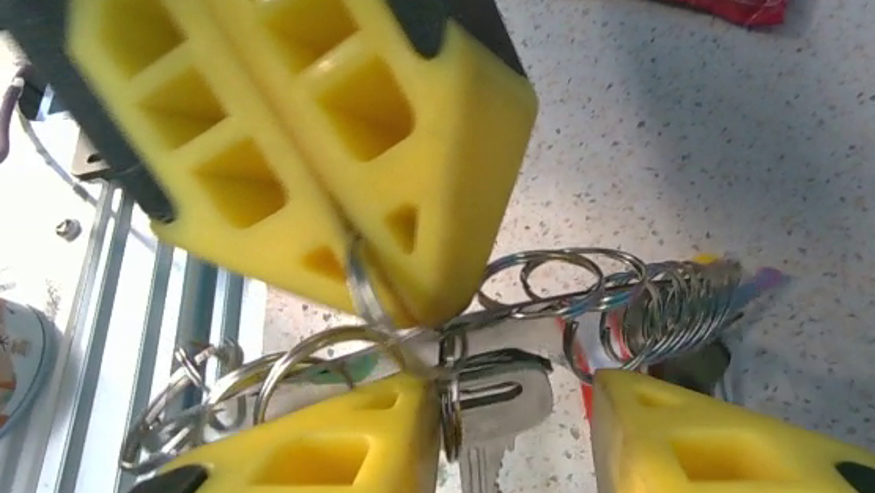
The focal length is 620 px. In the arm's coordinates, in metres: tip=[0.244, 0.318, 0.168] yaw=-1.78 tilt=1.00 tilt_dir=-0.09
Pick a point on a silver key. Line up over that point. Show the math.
Silver key: pixel (507, 426)
Spot straight below the gripper: (528, 414)
Error right in the picture ≈ -0.004 m
Error up in the picture ≈ -0.001 m
Picture right, in the arm's axes = (cos(yaw), sin(yaw)) = (cos(-1.78), sin(-1.78)) = (-0.208, -0.978)
Picture up, in the arm's axes = (-sin(yaw), cos(yaw)) = (0.978, -0.208)
Move = error right · picture right + error up · picture up = -0.004 · (-0.208, -0.978) + (-0.001) · (0.978, -0.208) = (0.000, 0.004) m
Goal = tip + move = (0.244, 0.318) + (0.000, 0.004) = (0.244, 0.322) m
Length of the move = √(0.000² + 0.004²) = 0.004 m
Lined up to begin with (within 0.02 m)? 0.004 < 0.02, so yes
